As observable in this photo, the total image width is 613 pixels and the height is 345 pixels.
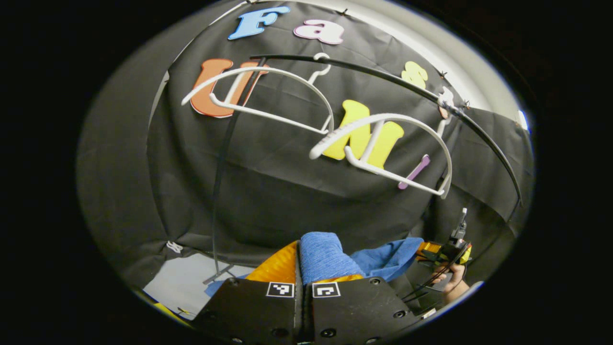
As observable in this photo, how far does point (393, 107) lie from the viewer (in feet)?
1.761

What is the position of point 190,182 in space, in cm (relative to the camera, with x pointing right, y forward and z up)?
(-53.8, 56.6, -3.8)

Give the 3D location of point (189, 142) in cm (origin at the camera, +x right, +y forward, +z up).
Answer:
(-47.4, 47.8, 15.5)

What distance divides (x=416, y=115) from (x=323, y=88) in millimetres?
475

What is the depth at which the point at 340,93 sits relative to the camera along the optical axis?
19.38 inches

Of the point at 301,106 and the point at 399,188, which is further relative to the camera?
the point at 399,188

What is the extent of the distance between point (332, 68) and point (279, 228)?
2.696 ft

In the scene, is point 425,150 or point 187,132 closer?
point 187,132

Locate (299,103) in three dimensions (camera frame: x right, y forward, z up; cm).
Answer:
(-2.5, 49.0, 29.3)

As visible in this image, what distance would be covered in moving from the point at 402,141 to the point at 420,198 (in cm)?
39.7

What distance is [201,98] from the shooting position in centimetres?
40.8

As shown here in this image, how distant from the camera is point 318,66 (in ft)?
1.439

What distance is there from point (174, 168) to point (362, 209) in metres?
0.939

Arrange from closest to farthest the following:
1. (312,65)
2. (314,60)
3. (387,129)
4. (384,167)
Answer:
1. (314,60)
2. (312,65)
3. (387,129)
4. (384,167)

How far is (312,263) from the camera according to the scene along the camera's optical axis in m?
0.088

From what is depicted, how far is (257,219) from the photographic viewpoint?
64.6 cm

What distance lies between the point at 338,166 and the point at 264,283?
1.866 ft

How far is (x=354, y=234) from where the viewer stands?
2.513 ft

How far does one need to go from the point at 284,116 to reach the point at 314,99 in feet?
0.423

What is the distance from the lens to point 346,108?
51.0 cm

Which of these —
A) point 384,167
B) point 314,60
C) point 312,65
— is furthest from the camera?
point 384,167

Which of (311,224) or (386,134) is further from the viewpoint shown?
(311,224)

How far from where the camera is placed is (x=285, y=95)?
470 millimetres
